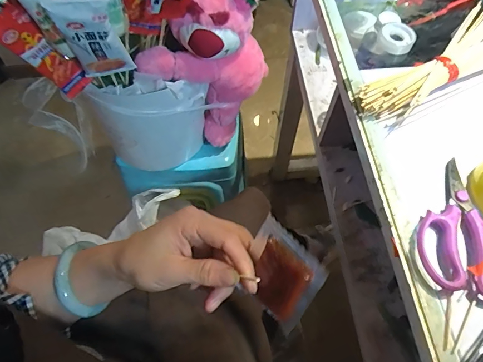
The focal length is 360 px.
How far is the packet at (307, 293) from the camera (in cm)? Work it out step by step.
Edges: (257, 233), (317, 292)
Physical size ≈ 6.1 cm
Size in pixels = √((317 - 257)² + (292 - 233)²) = 84 px
Distance = focal length × physical size / size in pixels = 360 × 6.1 / 84 = 26.1 cm
